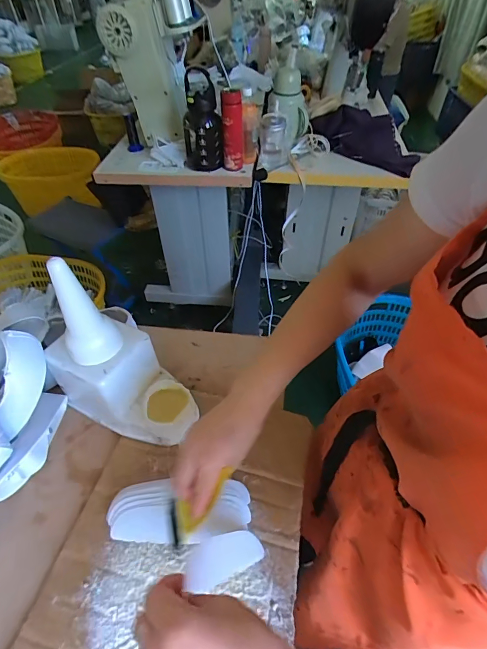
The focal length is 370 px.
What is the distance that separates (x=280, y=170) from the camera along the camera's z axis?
1153mm

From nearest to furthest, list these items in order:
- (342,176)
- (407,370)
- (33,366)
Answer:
(407,370) < (33,366) < (342,176)

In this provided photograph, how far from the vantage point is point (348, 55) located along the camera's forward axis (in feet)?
3.860

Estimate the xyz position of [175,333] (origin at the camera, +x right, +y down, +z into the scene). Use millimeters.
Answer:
(-125, 16, 676)

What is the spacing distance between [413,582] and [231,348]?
1.347 ft

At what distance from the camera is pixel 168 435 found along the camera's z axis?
51.4cm

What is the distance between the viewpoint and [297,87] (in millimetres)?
1126

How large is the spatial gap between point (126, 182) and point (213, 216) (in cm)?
31.7

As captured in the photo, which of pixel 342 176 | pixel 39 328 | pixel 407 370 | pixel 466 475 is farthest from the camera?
pixel 342 176

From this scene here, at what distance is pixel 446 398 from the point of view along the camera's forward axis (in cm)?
22.1

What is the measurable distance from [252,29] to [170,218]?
42.72 inches

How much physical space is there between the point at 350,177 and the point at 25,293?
1.396 metres

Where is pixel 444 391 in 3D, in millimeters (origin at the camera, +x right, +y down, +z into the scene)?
(122, 41, 224)

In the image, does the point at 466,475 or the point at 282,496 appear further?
the point at 282,496

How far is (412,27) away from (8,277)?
8.353ft

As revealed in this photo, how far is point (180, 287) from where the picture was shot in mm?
1638

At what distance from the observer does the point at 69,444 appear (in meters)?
0.532

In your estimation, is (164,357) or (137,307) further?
(137,307)

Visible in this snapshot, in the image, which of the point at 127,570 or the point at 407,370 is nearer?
the point at 407,370

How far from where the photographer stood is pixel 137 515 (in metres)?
0.453

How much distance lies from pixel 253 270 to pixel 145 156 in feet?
2.240

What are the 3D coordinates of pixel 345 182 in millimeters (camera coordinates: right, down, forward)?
(324, -452, 1167)

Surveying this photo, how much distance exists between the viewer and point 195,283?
161.7 centimetres
